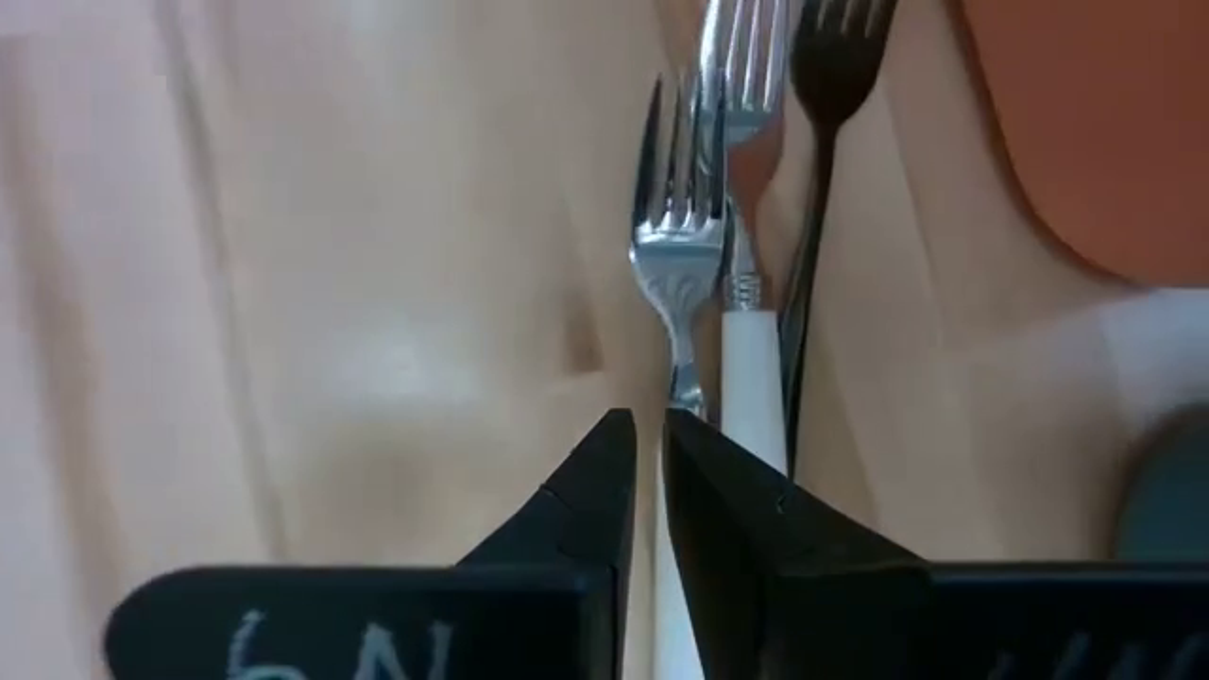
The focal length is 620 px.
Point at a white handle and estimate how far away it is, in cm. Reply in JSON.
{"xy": [752, 408], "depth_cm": 14.2}
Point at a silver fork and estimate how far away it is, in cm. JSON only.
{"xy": [677, 237], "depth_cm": 14.6}
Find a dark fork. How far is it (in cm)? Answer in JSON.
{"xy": [841, 36], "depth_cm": 15.8}
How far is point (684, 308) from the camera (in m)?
0.146
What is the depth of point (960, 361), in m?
0.157
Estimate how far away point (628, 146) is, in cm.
15.4
